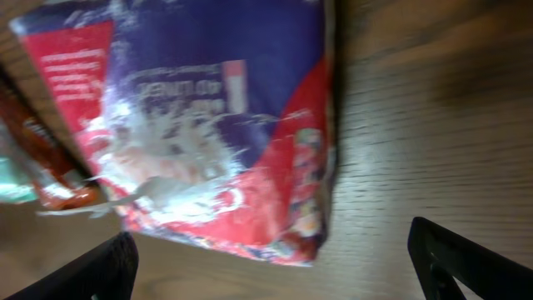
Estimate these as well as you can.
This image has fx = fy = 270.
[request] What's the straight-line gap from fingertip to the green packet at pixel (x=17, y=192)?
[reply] Approx. 28.2 centimetres.
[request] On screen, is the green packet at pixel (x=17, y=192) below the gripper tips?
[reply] No.
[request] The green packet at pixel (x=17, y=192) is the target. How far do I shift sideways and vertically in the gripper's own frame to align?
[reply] Left 23.4 centimetres, down 7.2 centimetres.
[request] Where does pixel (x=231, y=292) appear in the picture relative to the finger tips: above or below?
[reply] Below.
